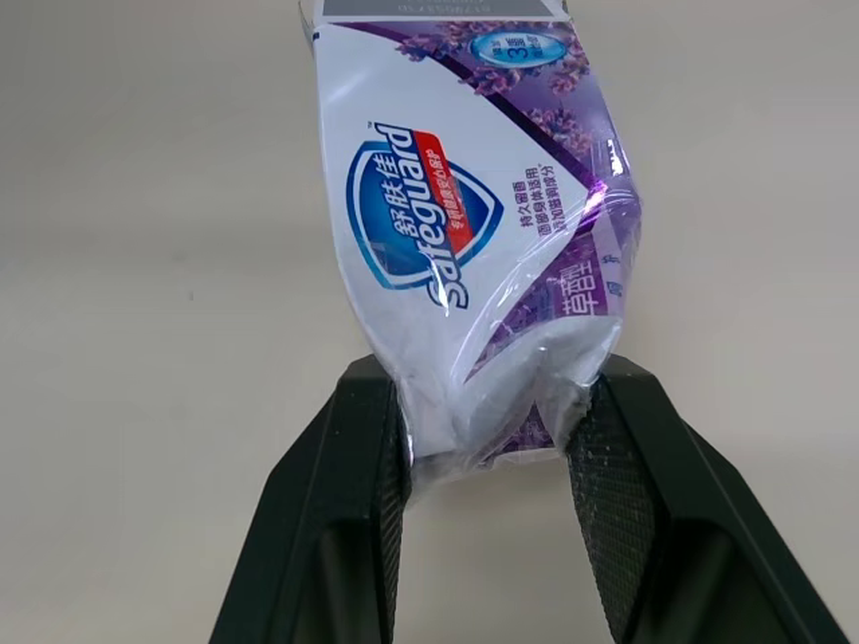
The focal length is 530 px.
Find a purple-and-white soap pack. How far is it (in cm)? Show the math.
Location: (485, 207)
Opposite edges: (336, 250), (633, 183)
Span in the image = sqrt((633 - 336)^2 + (250 - 183)^2) = 304 px
True span: about 5.3 cm
Depth = focal length * true span / span in the image = 530 * 5.3 / 304 = 9.2 cm
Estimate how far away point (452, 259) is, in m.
0.086
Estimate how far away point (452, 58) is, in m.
0.104
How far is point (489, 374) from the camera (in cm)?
7.8
